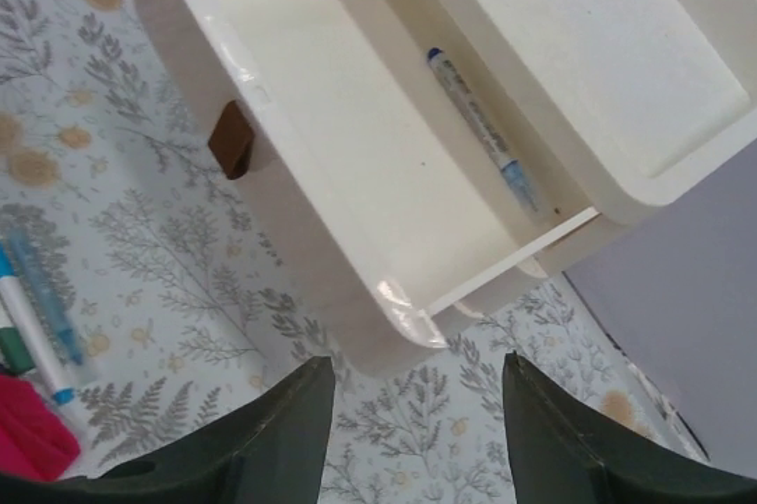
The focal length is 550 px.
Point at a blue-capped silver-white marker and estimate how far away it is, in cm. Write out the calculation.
Pixel: (451, 81)
Endpoints: (432, 50), (543, 218)
Size in the image = √((543 − 432)² + (218 − 50)²) = 201 px
True size ≈ 13.2 cm
Distance from the camera = focal length × true size / size in the image = 550 × 13.2 / 201 = 36.1 cm
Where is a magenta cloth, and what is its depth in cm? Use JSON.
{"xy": [23, 441], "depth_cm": 32.9}
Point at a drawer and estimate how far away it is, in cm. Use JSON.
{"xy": [404, 236], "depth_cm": 31.5}
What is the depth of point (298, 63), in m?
0.326
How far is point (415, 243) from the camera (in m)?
0.316
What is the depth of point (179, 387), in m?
0.390
